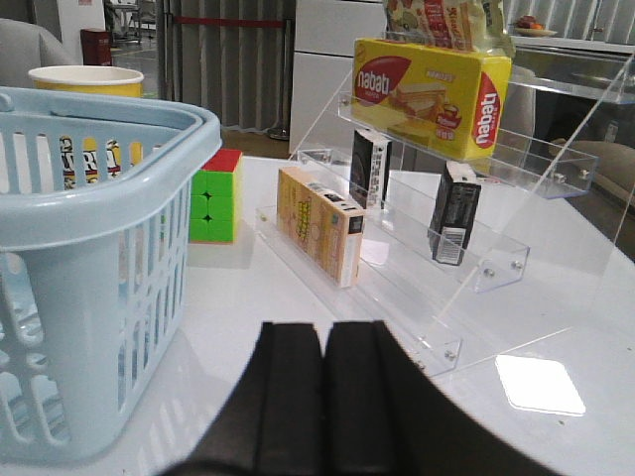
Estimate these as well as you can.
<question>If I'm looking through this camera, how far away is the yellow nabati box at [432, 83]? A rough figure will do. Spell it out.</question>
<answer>four hundred sixty-nine millimetres</answer>
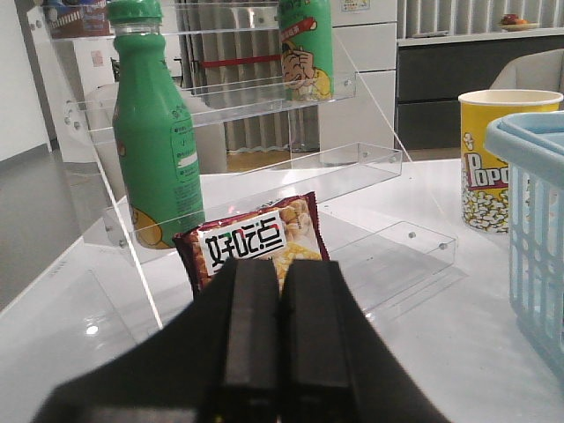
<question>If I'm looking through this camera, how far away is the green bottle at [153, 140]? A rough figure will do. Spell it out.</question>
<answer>three hundred fifty-four millimetres</answer>
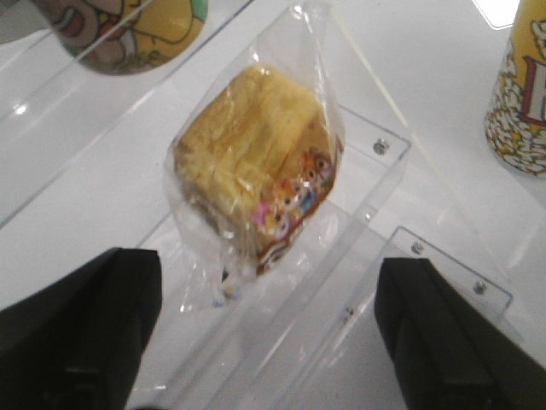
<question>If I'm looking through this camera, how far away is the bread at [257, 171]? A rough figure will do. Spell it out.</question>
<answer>one hundred sixty-two millimetres</answer>
